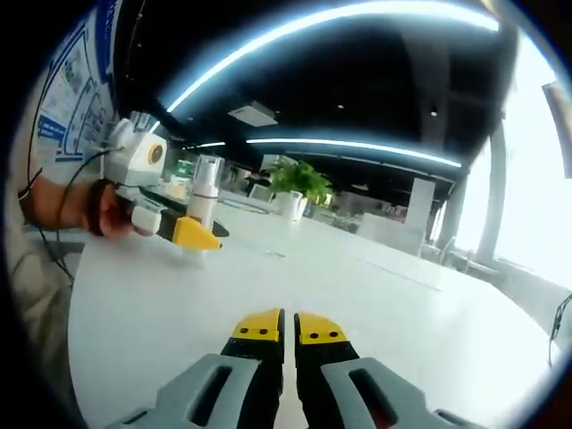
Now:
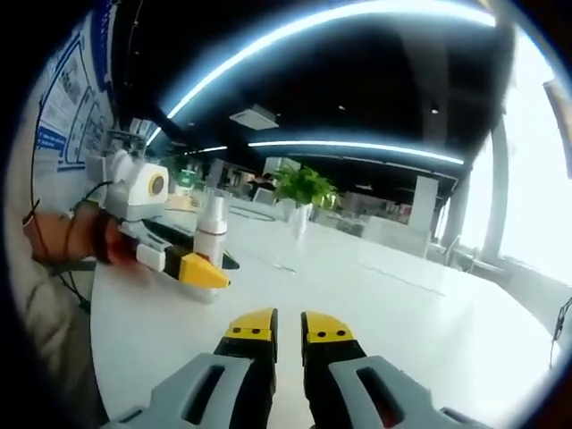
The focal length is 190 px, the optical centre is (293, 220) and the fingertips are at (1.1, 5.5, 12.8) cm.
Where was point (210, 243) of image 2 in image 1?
[203, 207]
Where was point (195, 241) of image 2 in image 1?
[188, 208]
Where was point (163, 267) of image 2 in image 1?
[157, 229]
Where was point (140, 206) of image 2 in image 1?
[139, 171]
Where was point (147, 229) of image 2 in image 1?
[143, 195]
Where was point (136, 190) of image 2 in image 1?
[136, 156]
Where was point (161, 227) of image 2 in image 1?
[156, 195]
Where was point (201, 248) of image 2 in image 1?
[194, 211]
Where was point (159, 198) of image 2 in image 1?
[157, 167]
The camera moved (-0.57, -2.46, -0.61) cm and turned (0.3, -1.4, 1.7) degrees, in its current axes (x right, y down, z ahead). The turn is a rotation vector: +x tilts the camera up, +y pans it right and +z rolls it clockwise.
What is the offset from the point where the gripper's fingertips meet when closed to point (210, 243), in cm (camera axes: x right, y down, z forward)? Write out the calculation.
Same point in image 1: (203, 207)
Lens distortion: too large to triangulate
Depth by eye ≈ 16.9 cm
Right of the camera ≈ -8.0 cm
Down from the camera ≈ 2.2 cm
Offset = (right, down, depth) − fingertips = (-8.0, 2.2, 16.9) − (1.1, 5.5, 12.8) = (-9.1, -3.3, 4.1) cm
Is that point where the fingertips would close? no
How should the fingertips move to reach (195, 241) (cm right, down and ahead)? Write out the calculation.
Same point in image 1: (188, 208)
Lens distortion: too large to triangulate
Depth by eye ≈ 17.0 cm
Right of the camera ≈ -9.8 cm
Down from the camera ≈ 2.1 cm
Offset = (right, down, depth) − fingertips = (-9.8, 2.1, 17.0) − (1.1, 5.5, 12.8) = (-10.9, -3.4, 4.2) cm
Is that point where the fingertips would close? no
